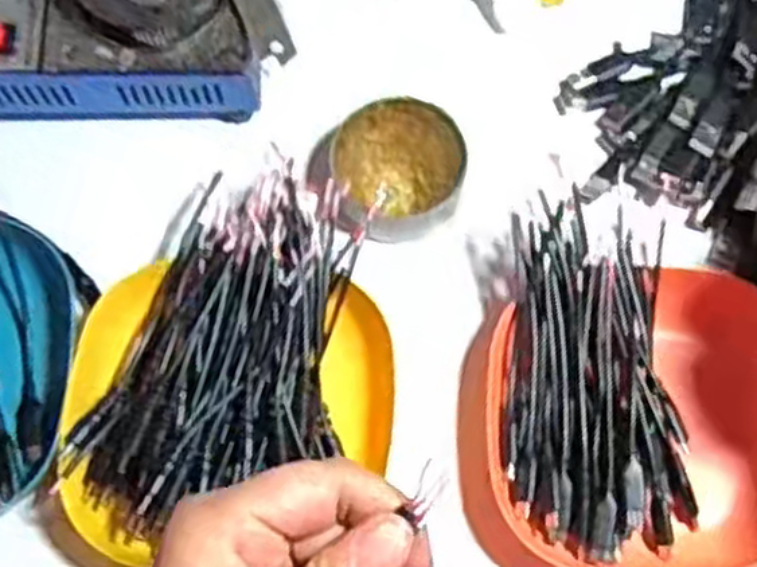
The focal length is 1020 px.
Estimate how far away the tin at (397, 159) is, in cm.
48.1
